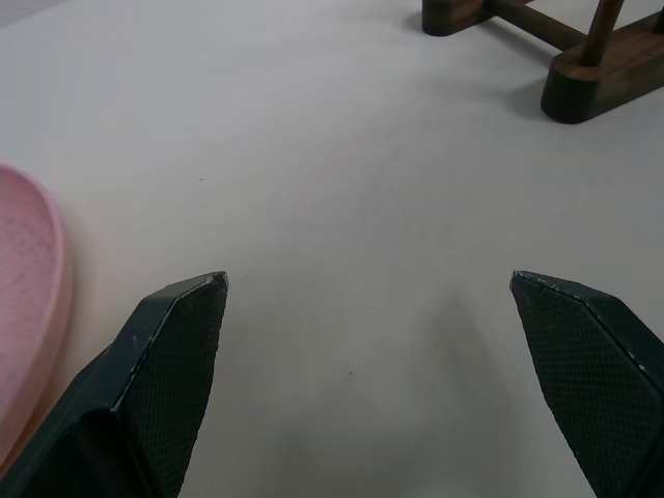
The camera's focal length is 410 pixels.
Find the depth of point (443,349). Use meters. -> 0.12 m
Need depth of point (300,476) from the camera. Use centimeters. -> 10 cm
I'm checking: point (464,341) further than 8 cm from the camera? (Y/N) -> Y
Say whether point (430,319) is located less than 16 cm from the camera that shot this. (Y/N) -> Y
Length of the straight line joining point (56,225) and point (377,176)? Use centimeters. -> 13 cm
